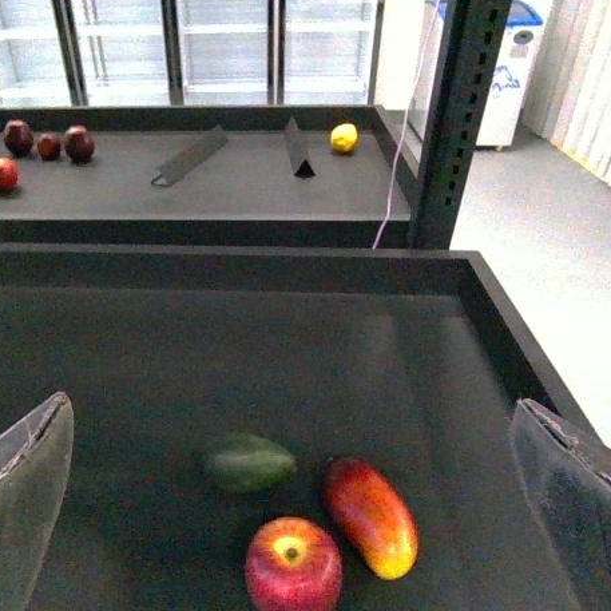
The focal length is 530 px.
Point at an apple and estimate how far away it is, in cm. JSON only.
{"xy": [290, 566], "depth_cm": 42.2}
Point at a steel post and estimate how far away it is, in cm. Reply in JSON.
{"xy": [461, 102], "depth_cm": 70.8}
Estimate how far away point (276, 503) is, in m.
0.53
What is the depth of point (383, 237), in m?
0.90
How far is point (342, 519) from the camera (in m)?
0.49
